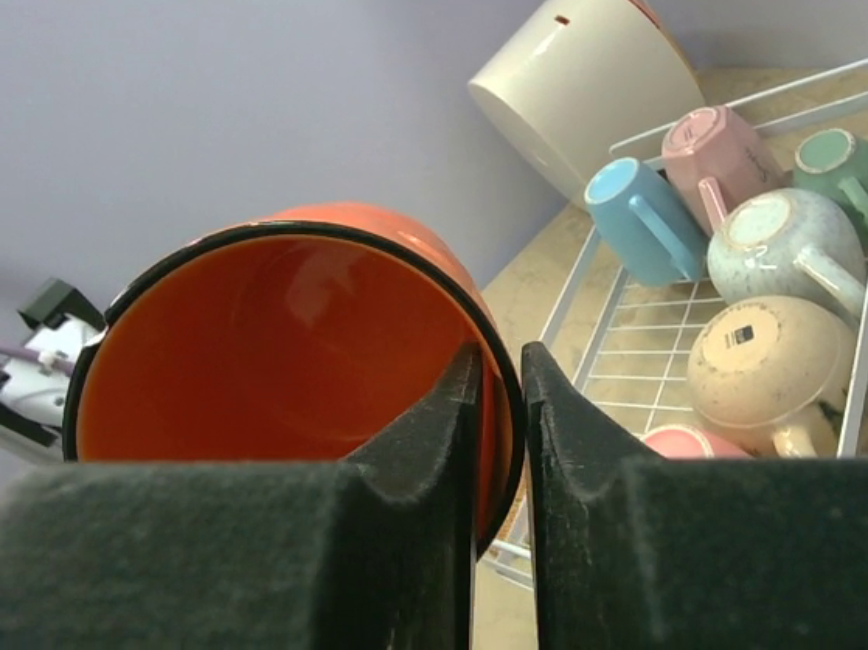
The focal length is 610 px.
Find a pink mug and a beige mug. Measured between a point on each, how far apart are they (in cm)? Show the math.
Pink mug: pixel (719, 165), depth ≈ 47.5 cm
Beige mug: pixel (770, 362), depth ≈ 32.4 cm
Difference in the image plane ≈ 13.7 cm
Depth difference = 47.5 − 32.4 = 15.1 cm
Distance = √(difference in the image plane² + depth difference²) = √(13.7² + 15.1²) = 20.4 cm
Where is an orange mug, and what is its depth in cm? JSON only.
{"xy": [281, 338], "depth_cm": 18.1}
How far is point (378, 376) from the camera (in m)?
0.193
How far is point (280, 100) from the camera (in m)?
0.779
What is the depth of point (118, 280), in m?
0.784
